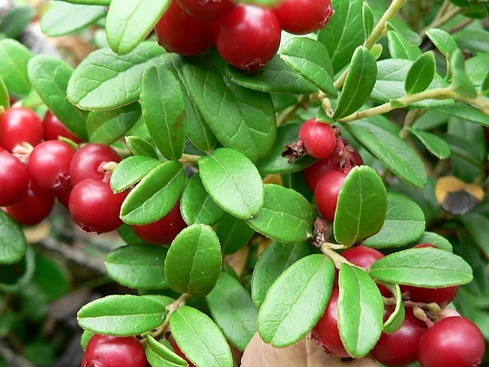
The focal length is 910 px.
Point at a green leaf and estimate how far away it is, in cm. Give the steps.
Location: (230, 107)
Edge pixels: (188, 60), (268, 151)
Span in the image = √((268 − 188)² + (151 − 60)²) = 121 px
Real span ≈ 1.5 cm
Distance = focal length × real span / span in the image = 910 × 1.5 / 121 = 11.3 cm
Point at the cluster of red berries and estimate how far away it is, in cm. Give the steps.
Location: (414, 334)
Edge pixels: (330, 298), (482, 356)
Span in the image = √((482 − 330)² + (356 − 298)²) = 163 px
Real span ≈ 1.9 cm
Distance = focal length × real span / span in the image = 910 × 1.9 / 163 = 10.6 cm
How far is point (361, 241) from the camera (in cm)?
11.1
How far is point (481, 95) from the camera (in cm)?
10.4
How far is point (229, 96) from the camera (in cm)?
11.3
